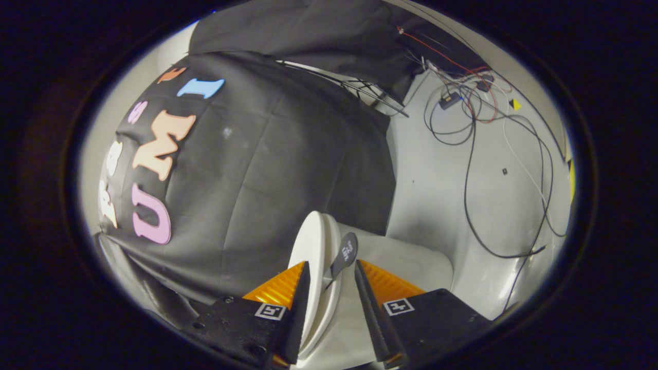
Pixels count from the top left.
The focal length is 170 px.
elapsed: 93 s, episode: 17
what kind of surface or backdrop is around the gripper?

There's a smooth pale grey surface next to a large black sheet.

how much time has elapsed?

93 s have elapsed.

Checking: how far is point (247, 211) from point (353, 70) in cm?

118.7

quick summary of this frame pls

Fisheye view of a gripper with orange-backed fingers at a white round-rimmed object, with colorful letters on a black sheet to the left and loose cables on the right.

In three-dimensional space, how far apart are point (340, 159) and point (417, 143) in cm?

34.1

What's the length of the vector from the spot at (442, 174) to point (423, 188) in cm?

9.1

Depth check: is the spot at (442, 174) in front of point (353, 70) from the camera's point of view?

yes

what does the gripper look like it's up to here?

gripping or reaching for a white round-rimmed object

